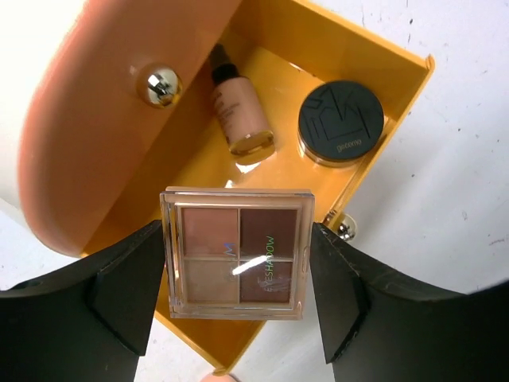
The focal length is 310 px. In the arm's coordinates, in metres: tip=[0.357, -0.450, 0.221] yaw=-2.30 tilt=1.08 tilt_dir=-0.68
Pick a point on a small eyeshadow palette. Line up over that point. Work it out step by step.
Small eyeshadow palette: at (237, 243)
Going straight down, the gripper lands at: (237, 229)
Error right in the image ~ 0.001 m
Error up in the image ~ -0.007 m
Image right, in the arm's axes = (cos(yaw), sin(yaw)) = (cos(-2.30), sin(-2.30)) = (-0.666, -0.746)
Image up, in the arm's axes = (-sin(yaw), cos(yaw)) = (0.746, -0.666)
Move = error right * image right + error up * image up = 0.001 * (-0.666, -0.746) + (-0.007) * (0.746, -0.666) = (-0.006, 0.004) m
Goal = tip + move = (0.357, -0.450) + (-0.006, 0.004) = (0.351, -0.446) m
Distance to move = sqrt((-0.006)**2 + 0.004**2) = 0.007 m
Lined up already (within 0.02 m)? 0.007 < 0.02, so yes
